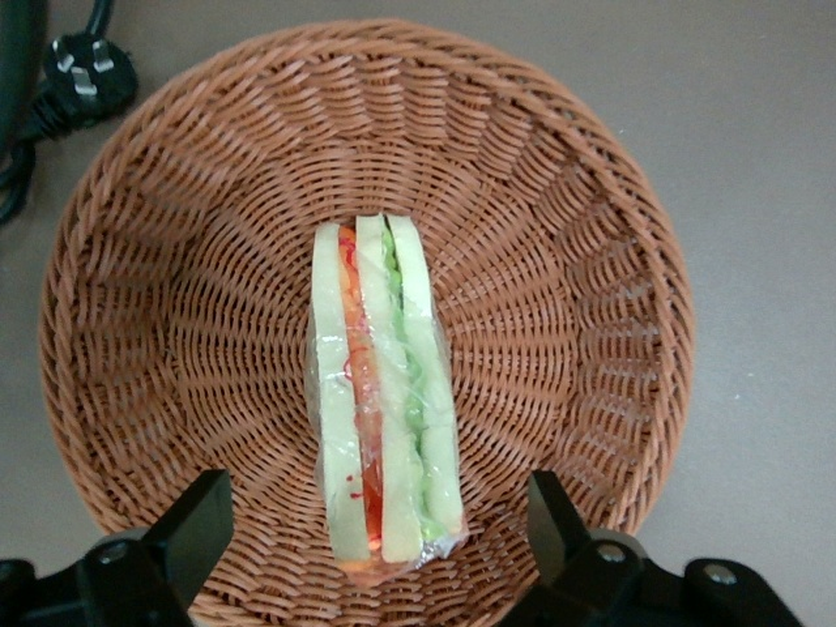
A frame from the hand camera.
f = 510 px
Q: Suppose the frame gets spun around a half turn. Would the plug then be to the left or right of the sandwich?
A: right
Q: If this photo were flipped left-to-right, would the plug be to the left or right of the sandwich?
A: right
Q: After a horizontal flip (left swapped with right), which half of the image would the part of the basket seen at (169, 261) be in, left or right?
A: right
Q: Which of the image's two halves, right or left, should you print if you want the part of the basket seen at (169, 261) out of the print?
A: right
